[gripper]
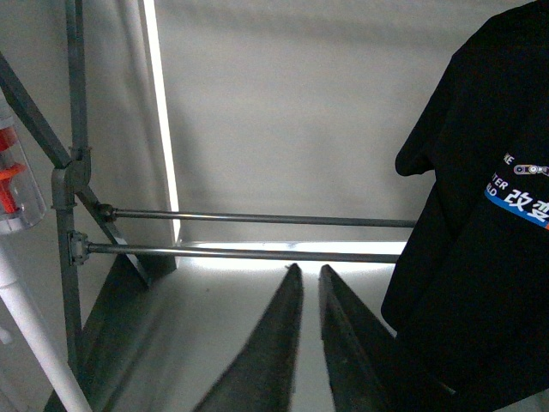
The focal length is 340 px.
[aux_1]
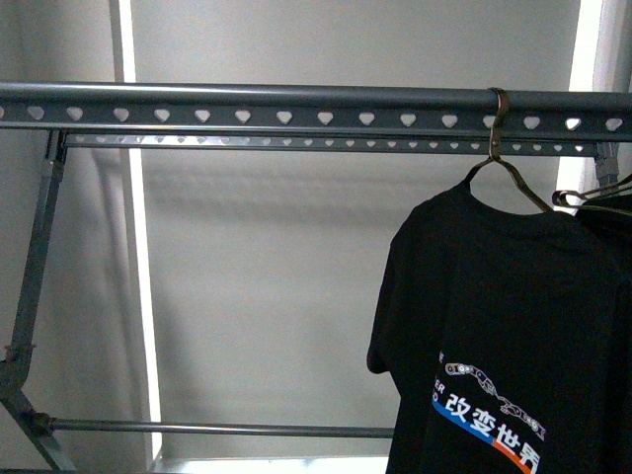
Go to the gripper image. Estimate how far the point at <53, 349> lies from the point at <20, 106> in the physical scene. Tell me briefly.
The distance separating the point at <20, 106> and the point at <53, 349> is roughly 0.461 metres.
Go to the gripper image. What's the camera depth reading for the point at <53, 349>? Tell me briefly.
Along the camera's viewing axis, the point at <53, 349> is 0.637 metres out.
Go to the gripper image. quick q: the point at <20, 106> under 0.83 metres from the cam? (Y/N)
Y
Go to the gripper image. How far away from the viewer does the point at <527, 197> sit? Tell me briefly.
The camera is separated from the point at <527, 197> by 0.539 metres.
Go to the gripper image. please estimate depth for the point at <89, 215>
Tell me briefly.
From the lens, the point at <89, 215> is about 1.005 metres away.
